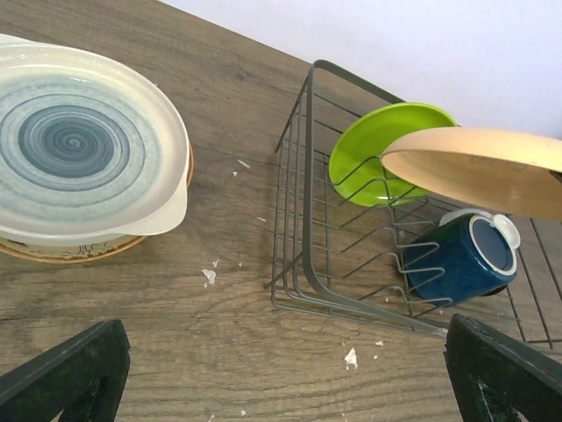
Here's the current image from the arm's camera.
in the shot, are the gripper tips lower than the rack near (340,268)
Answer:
Yep.
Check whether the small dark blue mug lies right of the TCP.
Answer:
yep
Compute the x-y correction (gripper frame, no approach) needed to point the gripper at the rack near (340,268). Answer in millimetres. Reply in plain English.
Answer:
The sideways and vertical offset from the gripper's axis to the rack near (340,268) is 62 millimetres to the right and 147 millimetres down.
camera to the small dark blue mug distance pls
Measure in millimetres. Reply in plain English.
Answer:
The small dark blue mug sits about 346 millimetres away.
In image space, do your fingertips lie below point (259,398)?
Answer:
Nope.
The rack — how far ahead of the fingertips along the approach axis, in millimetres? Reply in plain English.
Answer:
Still 255 millimetres.
